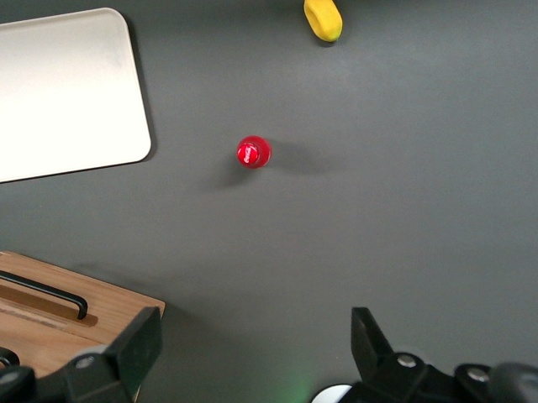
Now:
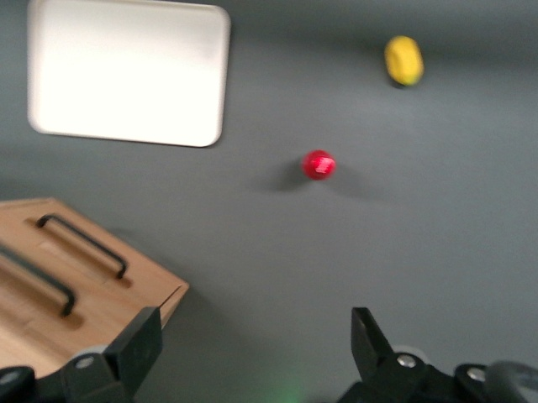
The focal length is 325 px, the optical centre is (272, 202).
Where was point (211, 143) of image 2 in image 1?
[147, 154]
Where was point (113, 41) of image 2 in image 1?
[14, 73]
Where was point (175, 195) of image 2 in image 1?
[125, 217]
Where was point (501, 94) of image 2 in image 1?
[438, 24]
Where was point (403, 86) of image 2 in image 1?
[330, 43]
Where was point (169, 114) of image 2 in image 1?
[95, 135]
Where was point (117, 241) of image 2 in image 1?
[80, 277]
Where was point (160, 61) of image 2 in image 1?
[70, 82]
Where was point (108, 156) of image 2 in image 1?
[47, 194]
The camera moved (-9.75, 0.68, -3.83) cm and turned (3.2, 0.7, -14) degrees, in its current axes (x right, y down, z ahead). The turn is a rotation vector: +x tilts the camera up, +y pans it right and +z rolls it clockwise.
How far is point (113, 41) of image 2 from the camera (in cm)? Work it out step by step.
Match in image 1: (14, 73)
Lens distortion: small
Without the rotation = (14, 73) rotated by (-3.2, -0.7, 14) degrees = (50, 35)
Disparity in x = 50 − 113 = -63 px
Pixels from centre = 50 − 272 = -222 px
Depth = (focal length × move right − pixels from centre × move ahead) / disparity = (325 × (-9.75) − (-222) × (-3.83)) / (-63) = (-3168.75 − 850.26) / (-63) = -4019.01 / (-63) = 63.8 cm
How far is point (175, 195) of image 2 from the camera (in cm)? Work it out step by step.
Match in image 1: (125, 217)
Lens distortion: small
Without the rotation = (125, 217) rotated by (-3.2, -0.7, 14) degrees = (119, 198)
Disparity in x = 119 − 175 = -56 px
Pixels from centre = 119 − 272 = -153 px
Depth = (focal length × move right − pixels from centre × move ahead) / disparity = (325 × (-9.75) − (-153) × (-3.83)) / (-56) = (-3168.75 − 585.99) / (-56) = -3754.74 / (-56) = 67.0 cm
